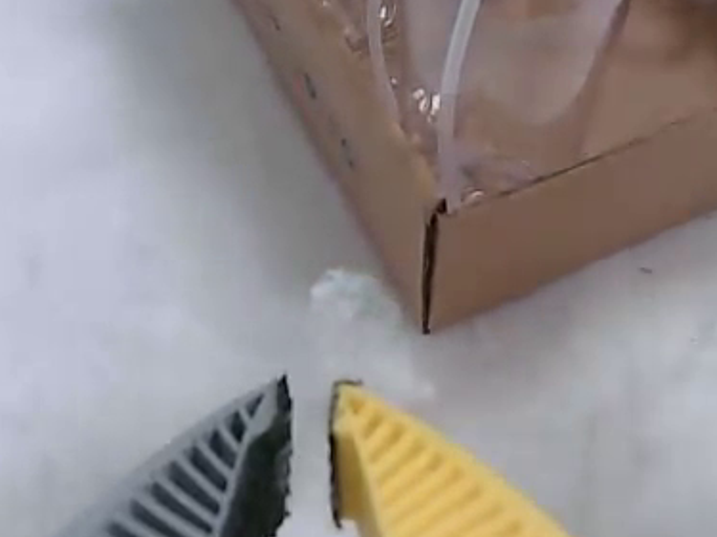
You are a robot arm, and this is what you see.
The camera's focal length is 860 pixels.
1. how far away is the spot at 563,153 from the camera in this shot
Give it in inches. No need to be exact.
10
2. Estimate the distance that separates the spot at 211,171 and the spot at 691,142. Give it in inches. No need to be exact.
5
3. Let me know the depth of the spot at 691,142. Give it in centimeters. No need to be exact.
20
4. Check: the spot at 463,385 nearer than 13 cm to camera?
no
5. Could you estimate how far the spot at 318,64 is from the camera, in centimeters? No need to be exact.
22
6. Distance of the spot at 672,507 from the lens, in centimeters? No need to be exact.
20
